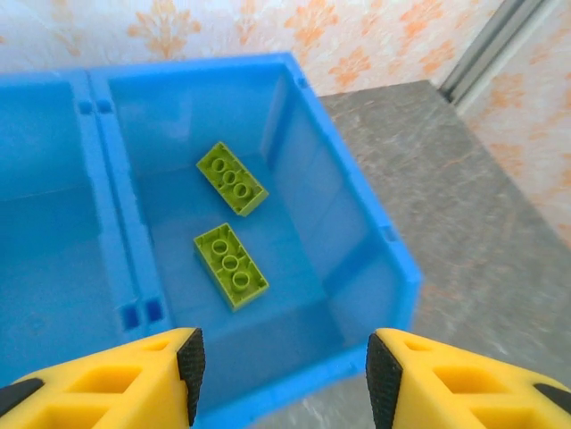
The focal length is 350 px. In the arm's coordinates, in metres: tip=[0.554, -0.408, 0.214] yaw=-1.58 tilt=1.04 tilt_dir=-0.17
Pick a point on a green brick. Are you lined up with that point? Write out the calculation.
Green brick: at (220, 167)
Going straight down, the gripper lands at: (220, 402)
Offset right in the picture: about -0.020 m
Offset up in the picture: about 0.191 m
Picture right, in the arm's axes = (cos(yaw), sin(yaw)) = (cos(-1.58), sin(-1.58)) = (-0.009, -1.000)
Picture up, in the arm's axes = (-sin(yaw), cos(yaw)) = (1.000, -0.009)
Move = offset right * picture right + offset up * picture up = -0.020 * (-0.009, -1.000) + 0.191 * (1.000, -0.009) = (0.191, 0.018) m
Target = tip + move = (0.554, -0.408) + (0.191, 0.018) = (0.745, -0.390) m
Length of the move = sqrt(0.191^2 + 0.018^2) = 0.192 m
Lined up (within 0.02 m)? 0.192 >= 0.02, so no
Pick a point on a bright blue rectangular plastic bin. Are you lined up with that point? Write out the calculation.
Bright blue rectangular plastic bin: at (334, 259)
Going straight down, the gripper lands at: (220, 402)
Offset right in the picture: about 0.075 m
Offset up in the picture: about 0.098 m
Picture right, in the arm's axes = (cos(yaw), sin(yaw)) = (cos(-1.58), sin(-1.58)) = (-0.009, -1.000)
Picture up, in the arm's axes = (-sin(yaw), cos(yaw)) = (1.000, -0.009)
Move = offset right * picture right + offset up * picture up = 0.075 * (-0.009, -1.000) + 0.098 * (1.000, -0.009) = (0.097, -0.076) m
Target = tip + move = (0.554, -0.408) + (0.097, -0.076) = (0.651, -0.484) m
Length of the move = sqrt(0.097^2 + (-0.076)^2) = 0.123 m
Lined up (within 0.02 m)? 0.123 >= 0.02, so no
